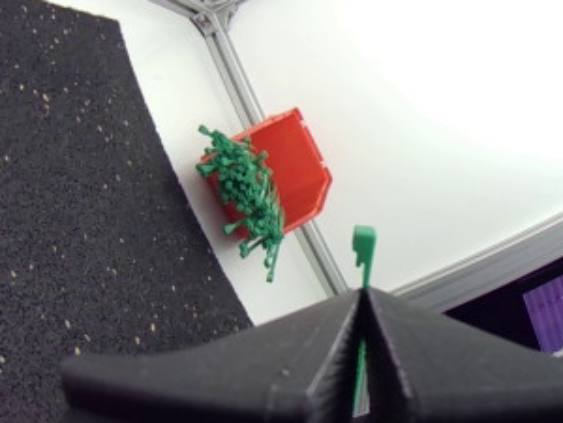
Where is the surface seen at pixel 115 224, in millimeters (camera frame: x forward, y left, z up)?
(358, 148, -13)

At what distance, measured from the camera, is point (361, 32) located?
772 millimetres

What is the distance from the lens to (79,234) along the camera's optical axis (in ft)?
1.03

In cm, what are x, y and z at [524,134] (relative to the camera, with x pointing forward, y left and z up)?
(73.5, -47.8, 15.1)

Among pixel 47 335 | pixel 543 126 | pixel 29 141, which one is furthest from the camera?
pixel 543 126

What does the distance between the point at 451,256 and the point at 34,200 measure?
769 millimetres

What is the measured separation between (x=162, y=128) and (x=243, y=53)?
391 mm

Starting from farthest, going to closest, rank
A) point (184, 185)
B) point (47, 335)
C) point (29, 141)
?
point (184, 185)
point (29, 141)
point (47, 335)

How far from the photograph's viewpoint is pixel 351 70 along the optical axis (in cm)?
79.4

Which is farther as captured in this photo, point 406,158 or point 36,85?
point 406,158

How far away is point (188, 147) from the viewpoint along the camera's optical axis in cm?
57.2

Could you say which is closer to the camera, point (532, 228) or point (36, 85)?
point (36, 85)

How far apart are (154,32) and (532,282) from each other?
2567 millimetres

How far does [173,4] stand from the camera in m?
0.68

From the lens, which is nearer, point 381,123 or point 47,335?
point 47,335

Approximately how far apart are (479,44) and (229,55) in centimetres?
49.9

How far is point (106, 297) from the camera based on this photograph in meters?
0.31

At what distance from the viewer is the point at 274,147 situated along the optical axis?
0.72 meters

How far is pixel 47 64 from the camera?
33.3 centimetres

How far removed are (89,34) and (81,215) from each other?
0.22m

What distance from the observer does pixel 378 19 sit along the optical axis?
29.84 inches

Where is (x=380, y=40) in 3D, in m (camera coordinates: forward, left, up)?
(0.767, -0.184, 0.334)

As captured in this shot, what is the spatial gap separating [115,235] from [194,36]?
540 mm
